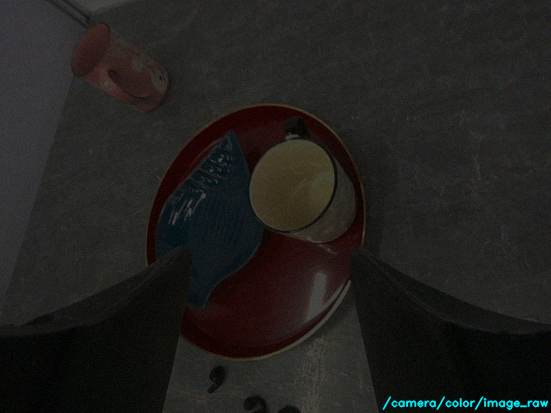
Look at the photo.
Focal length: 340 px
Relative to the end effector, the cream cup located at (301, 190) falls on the right.
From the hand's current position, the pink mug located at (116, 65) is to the left.
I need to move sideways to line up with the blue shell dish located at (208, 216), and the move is 7.8 cm to the left.
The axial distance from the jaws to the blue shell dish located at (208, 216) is 18.2 cm.
